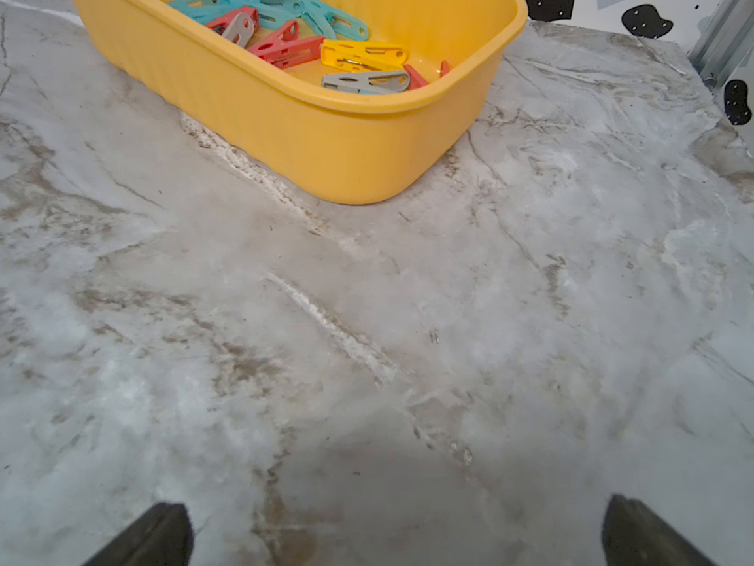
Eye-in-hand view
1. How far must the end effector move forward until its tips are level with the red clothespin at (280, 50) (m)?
~0.232 metres.
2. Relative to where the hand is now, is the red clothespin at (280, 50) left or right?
Left.
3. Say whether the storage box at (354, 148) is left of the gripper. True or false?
True.
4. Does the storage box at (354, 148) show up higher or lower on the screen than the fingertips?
Higher.
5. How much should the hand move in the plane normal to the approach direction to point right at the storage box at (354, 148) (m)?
Left: 0.021 metres / up: 0.049 metres.
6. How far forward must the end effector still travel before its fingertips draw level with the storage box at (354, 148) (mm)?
~121 millimetres.
